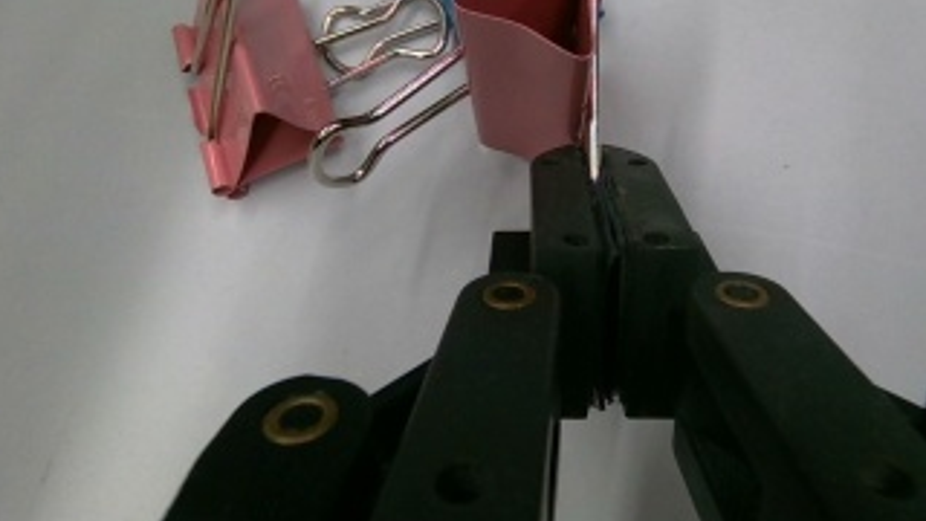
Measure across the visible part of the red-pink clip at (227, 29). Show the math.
Real size ≈ 2.8 cm
Edges: (174, 44), (300, 10)
Size in the image = sqrt((300 - 174)^2 + (44 - 10)^2) = 131 px
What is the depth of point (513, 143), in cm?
11.4
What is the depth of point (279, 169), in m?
0.122
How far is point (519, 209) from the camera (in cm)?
11.9
